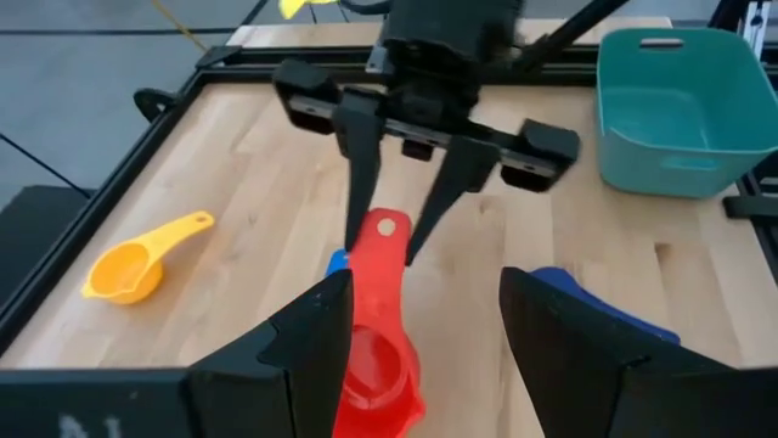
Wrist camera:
Give three numbers, x, y, z, in inches: the position of the handle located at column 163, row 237 relative to the camera, with axes x right, y down, z forward.
=> (-9.7, 0.6, 16.5)
Position of the yellow cup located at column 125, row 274 w.r.t. the fingertips, camera axes x right, y down, z forward, in inches.
=> (-11.6, 1.4, 12.2)
